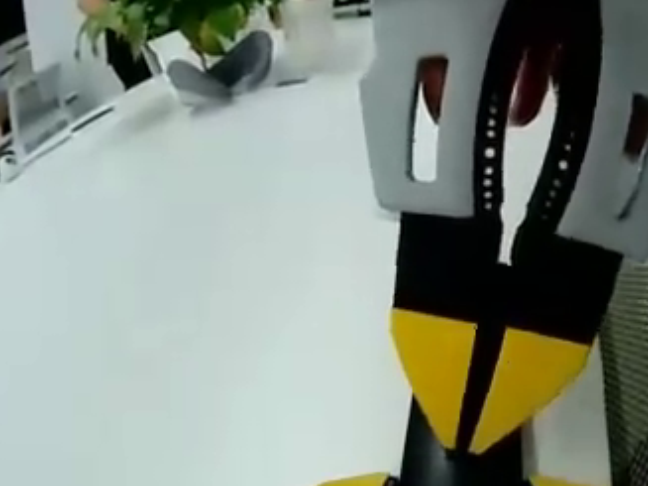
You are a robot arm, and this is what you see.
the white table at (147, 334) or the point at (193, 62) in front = the white table at (147, 334)
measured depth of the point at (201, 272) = 0.250 meters
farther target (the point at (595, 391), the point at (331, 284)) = the point at (331, 284)
